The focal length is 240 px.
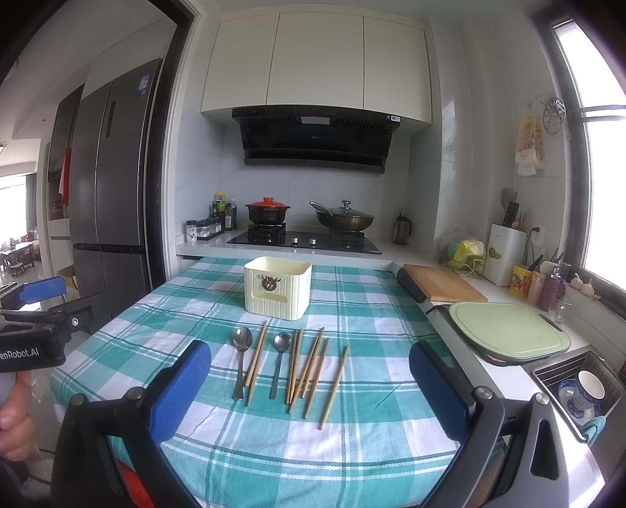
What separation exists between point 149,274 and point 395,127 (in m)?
1.509

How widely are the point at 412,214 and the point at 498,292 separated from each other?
765 millimetres

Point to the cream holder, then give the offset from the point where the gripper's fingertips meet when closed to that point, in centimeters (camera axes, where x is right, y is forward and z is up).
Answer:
(277, 289), offset (-7.9, 46.1, -1.1)

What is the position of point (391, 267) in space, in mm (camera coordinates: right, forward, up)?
(361, 1010, 13)

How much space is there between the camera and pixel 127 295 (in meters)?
1.102

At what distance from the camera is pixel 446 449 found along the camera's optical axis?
0.776 ft

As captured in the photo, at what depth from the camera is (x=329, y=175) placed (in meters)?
1.468

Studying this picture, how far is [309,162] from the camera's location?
137.4 centimetres

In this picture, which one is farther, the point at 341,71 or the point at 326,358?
the point at 341,71

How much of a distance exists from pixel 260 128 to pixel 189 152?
440 mm

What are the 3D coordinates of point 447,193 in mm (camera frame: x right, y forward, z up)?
(672, 987, 373)

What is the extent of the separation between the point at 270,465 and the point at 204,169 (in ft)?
4.694

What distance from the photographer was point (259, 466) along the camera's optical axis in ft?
0.745

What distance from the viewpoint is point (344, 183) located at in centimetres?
147.7

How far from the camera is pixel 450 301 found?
0.595m

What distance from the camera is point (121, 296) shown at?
43.67 inches

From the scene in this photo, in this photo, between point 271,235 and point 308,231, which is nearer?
point 271,235

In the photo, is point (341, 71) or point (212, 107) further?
point (212, 107)
